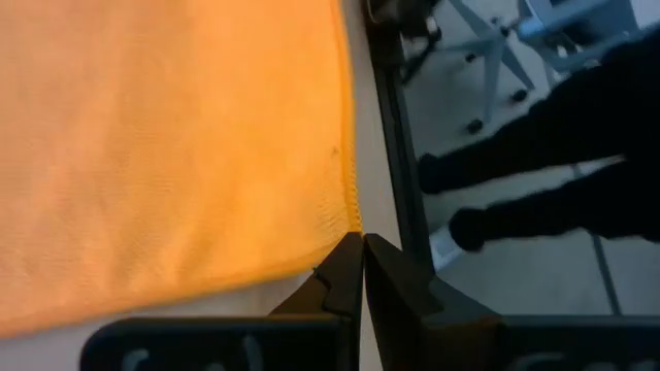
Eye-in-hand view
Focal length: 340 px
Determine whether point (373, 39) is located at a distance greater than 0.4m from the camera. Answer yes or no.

No.

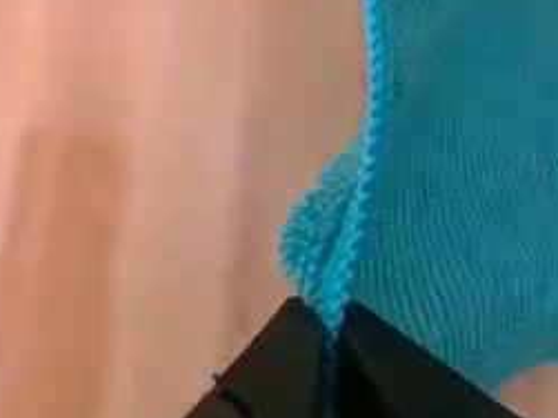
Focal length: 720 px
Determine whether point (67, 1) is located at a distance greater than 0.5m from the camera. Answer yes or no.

No.

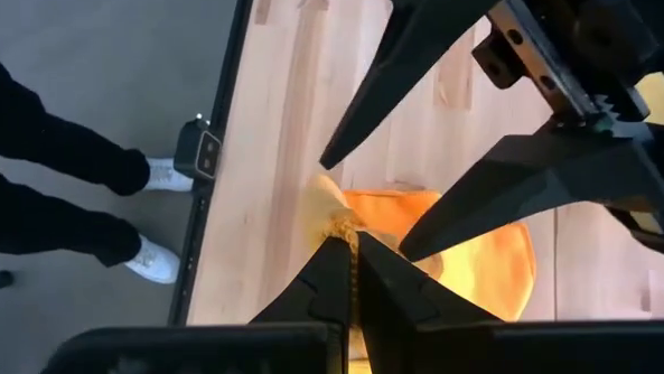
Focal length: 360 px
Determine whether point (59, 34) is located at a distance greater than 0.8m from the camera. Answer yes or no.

Yes.

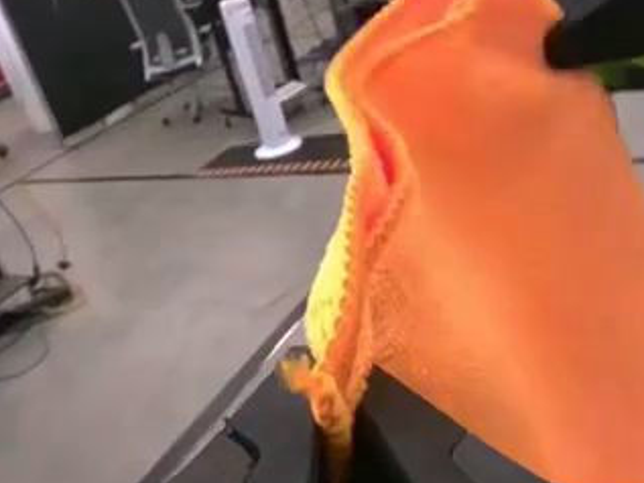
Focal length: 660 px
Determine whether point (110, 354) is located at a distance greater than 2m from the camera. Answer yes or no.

Yes.

